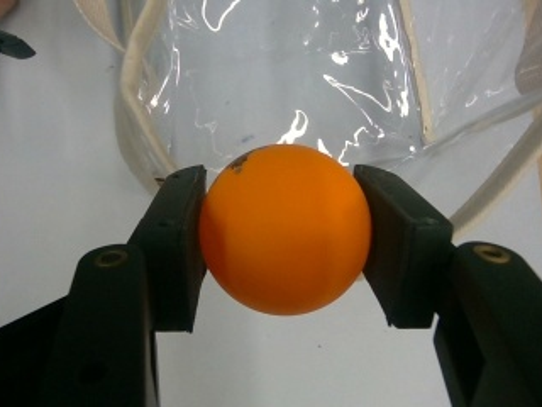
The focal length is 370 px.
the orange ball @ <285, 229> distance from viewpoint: 84 mm
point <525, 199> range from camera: 323 mm
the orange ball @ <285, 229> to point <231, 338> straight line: 266 mm
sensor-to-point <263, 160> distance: 96 mm
